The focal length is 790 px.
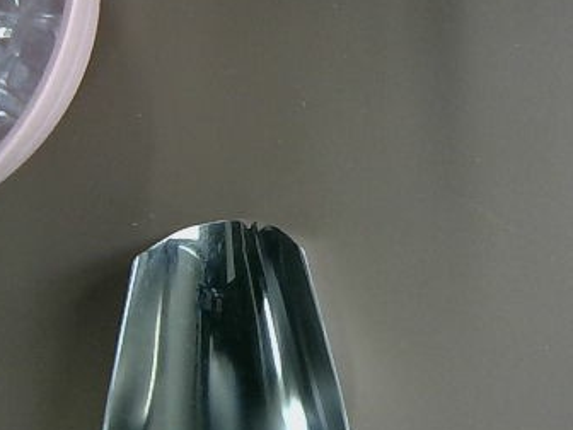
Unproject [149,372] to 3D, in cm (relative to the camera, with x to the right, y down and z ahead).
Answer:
(-5.3, 6.1, 32.4)

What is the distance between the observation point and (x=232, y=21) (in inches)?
13.63

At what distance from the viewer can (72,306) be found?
35.9cm

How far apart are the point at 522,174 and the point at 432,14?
0.081 meters

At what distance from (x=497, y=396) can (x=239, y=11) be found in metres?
0.201

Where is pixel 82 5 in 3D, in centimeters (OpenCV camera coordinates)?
(-6.8, -7.0, 27.0)

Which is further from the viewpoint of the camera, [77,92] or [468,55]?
[77,92]

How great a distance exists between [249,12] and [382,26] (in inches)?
2.31

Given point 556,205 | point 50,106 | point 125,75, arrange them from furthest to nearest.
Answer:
point 125,75, point 556,205, point 50,106

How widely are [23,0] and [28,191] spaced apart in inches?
3.59

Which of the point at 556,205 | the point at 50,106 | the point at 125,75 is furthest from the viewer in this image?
the point at 125,75

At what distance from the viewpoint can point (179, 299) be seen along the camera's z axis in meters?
0.329

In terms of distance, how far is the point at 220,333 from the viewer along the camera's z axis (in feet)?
1.070

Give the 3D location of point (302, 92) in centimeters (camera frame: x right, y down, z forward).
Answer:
(0.7, -5.3, 34.3)

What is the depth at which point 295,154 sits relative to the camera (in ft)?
1.131

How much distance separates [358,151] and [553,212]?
0.291 feet

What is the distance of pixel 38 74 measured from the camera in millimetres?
290

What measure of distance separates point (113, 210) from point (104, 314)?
0.045m

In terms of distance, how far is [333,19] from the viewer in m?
0.341

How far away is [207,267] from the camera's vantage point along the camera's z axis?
0.335 m

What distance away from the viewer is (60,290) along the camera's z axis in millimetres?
359

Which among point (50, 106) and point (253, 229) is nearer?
point (50, 106)
